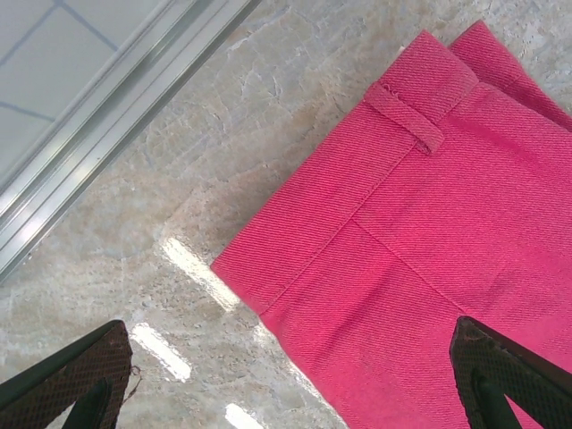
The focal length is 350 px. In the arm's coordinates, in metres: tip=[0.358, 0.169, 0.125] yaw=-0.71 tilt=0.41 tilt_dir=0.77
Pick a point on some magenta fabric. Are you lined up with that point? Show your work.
Magenta fabric: at (425, 216)
Going straight down, the gripper lands at: (283, 267)
Offset right in the picture ≈ 0.082 m
Offset up in the picture ≈ 0.026 m
Picture right, in the arm's axes = (cos(yaw), sin(yaw)) = (cos(-0.71), sin(-0.71)) = (0.758, -0.652)
Picture up, in the arm's axes = (-sin(yaw), cos(yaw)) = (0.652, 0.758)
Move = offset right × picture right + offset up × picture up = 0.082 × (0.758, -0.652) + 0.026 × (0.652, 0.758) = (0.079, -0.034) m
Goal = tip + move = (0.358, 0.169) + (0.079, -0.034) = (0.437, 0.135) m
Distance to move = √(0.079² + (-0.034)²) = 0.086 m
Lined up (within 0.02 m)? 0.086 ≥ 0.02, so no
